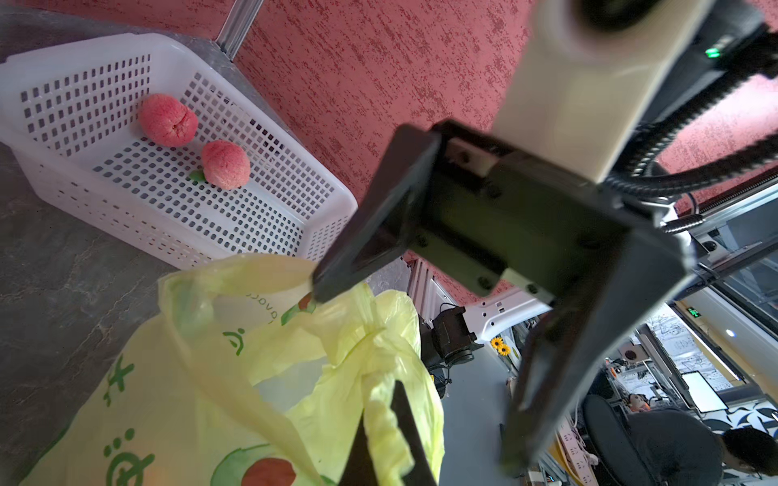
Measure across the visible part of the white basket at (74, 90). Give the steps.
True size ≈ 25.1 cm
Edge pixels: (124, 241), (212, 69)
Apparent size = √((212 − 124)² + (241 − 69)²) = 193 px
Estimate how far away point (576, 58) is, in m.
0.076
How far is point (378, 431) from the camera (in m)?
0.070
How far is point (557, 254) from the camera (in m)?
0.117
